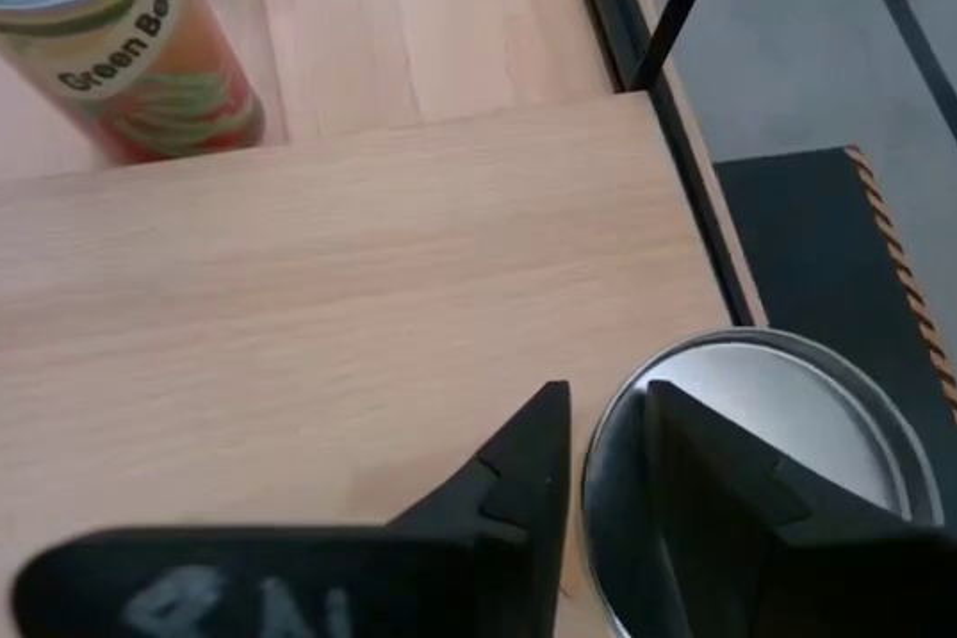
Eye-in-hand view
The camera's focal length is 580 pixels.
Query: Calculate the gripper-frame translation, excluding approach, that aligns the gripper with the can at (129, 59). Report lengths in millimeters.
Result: 146 mm left; 68 mm up
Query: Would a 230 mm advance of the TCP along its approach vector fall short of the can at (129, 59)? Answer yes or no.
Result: No
